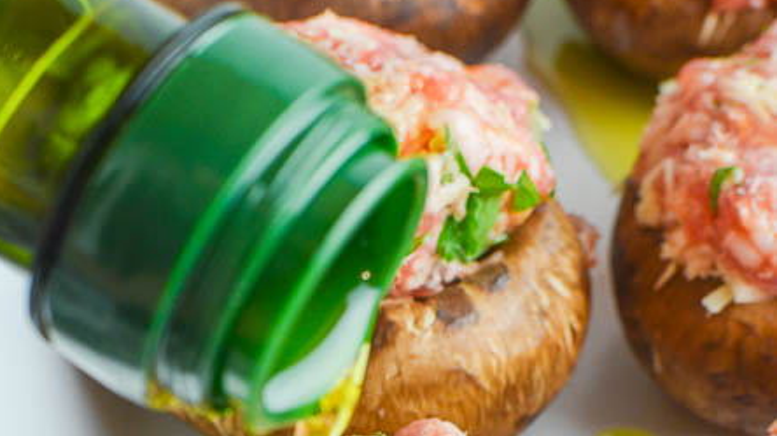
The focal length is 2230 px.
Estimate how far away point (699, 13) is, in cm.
29.6
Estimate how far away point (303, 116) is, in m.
0.172
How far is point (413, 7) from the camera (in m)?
0.289
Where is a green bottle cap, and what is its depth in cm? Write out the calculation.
Pixel: (228, 228)
Opposite edges: (137, 400), (319, 56)
Size in pixels = sqrt((319 - 137)^2 + (400 - 56)^2) = 389 px
Real size: about 3.0 cm
Depth = focal length * real size / size in pixels = 2230 * 3.0 / 389 = 17.2 cm
